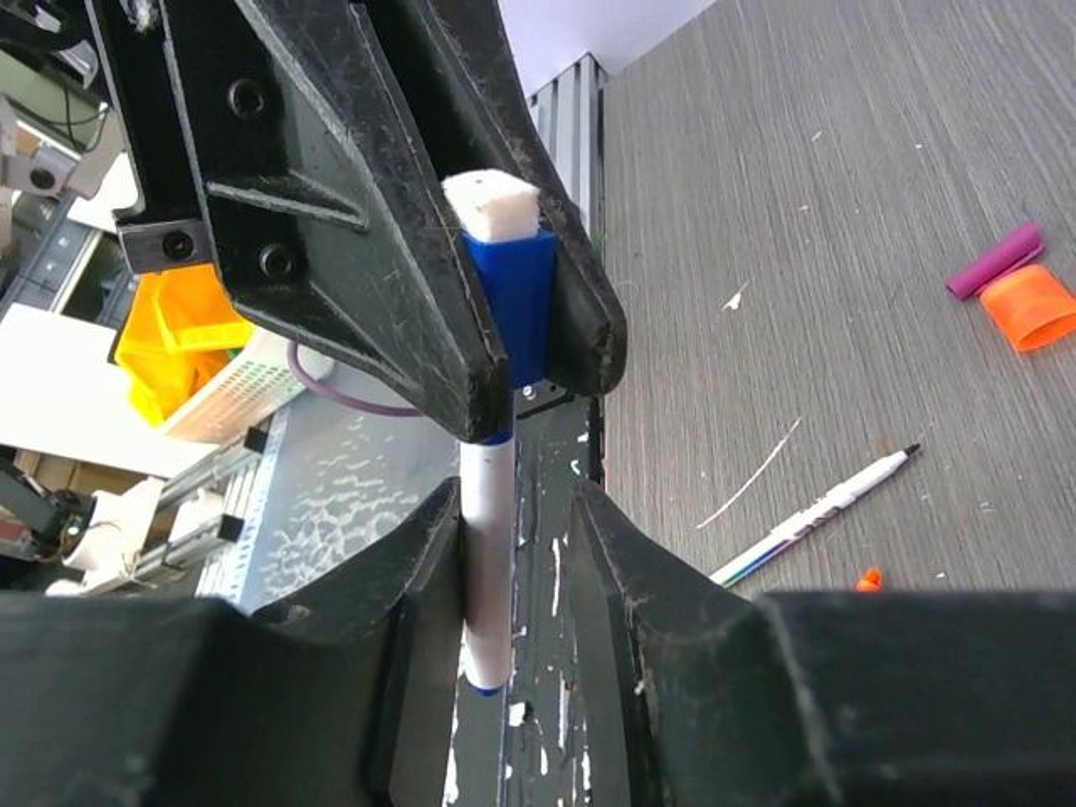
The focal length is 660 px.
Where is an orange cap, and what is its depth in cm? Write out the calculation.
Location: (1029, 303)
Edges: (1010, 275), (1054, 340)
Span in pixels = sqrt((1054 - 1010)^2 + (340 - 275)^2) = 78 px
Actual span: about 3.3 cm
Distance from the camera = focal length * actual span / span in pixels = 660 * 3.3 / 78 = 27.9 cm
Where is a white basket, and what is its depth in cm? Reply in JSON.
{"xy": [256, 385], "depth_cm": 75.9}
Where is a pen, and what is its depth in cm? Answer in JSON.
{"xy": [838, 496], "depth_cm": 30.7}
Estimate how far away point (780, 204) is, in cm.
41.5
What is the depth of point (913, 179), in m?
0.357
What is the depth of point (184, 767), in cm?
3.3
